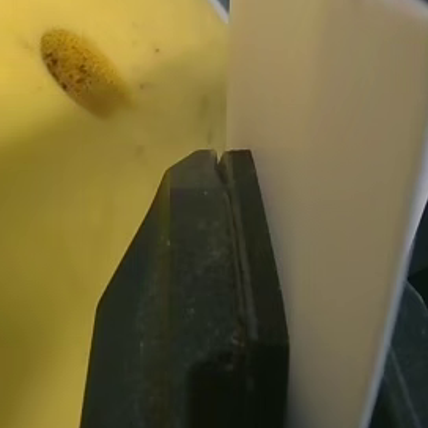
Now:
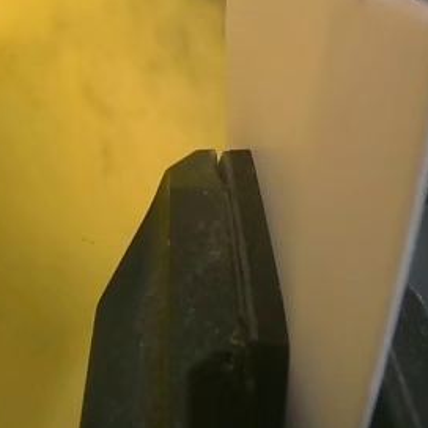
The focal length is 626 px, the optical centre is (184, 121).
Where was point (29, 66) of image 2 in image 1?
[77, 259]
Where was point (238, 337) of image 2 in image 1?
on the gripper
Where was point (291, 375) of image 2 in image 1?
on the gripper
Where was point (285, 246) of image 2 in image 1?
on the gripper
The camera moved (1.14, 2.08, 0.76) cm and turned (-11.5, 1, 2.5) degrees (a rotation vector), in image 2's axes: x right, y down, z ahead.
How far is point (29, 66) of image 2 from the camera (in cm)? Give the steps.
In image 1: (77, 259)
Lens distortion: small
Without the rotation = (77, 259) rotated by (11.5, -1, -2.5) degrees = (72, 136)
Parallax in y = 136 - 66 = 70 px
Pixels from centre = 136 - 121 = 15 px
Depth = (focal length * move down - pixels from centre * move ahead) / parallax = (626 * 2.08 - 15 * 0.76) / 70 = (1302.08 - 11.4) / 70 = 1290.68 / 70 = 18.4 cm
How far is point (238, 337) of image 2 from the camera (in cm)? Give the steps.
In image 1: it moves with the camera, so can't triangulate
Depth by eye: about 5.9 cm
